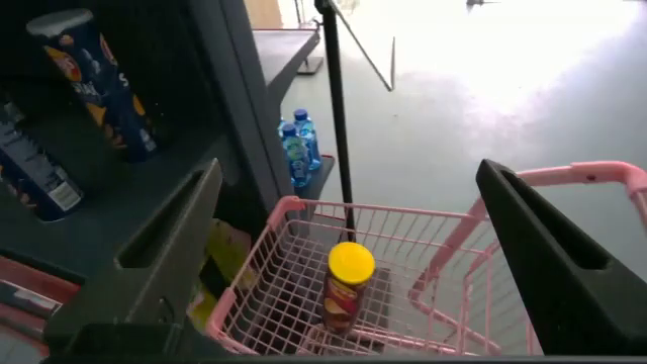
Tell me how far into the scene pixel <67, 150> sits, measured from the camera. Measure in inches. Number only. -> 21.3
Work out which of pixel <133, 274> and pixel <261, 209> is closer to the camera. -> pixel <133, 274>
Is pixel <28, 108> or is pixel <541, 240> the farther one from the camera? -> pixel <28, 108>
Say whether pixel <597, 285> is located less than 2 inches from the camera that shot this. Reply YES or NO. -> NO
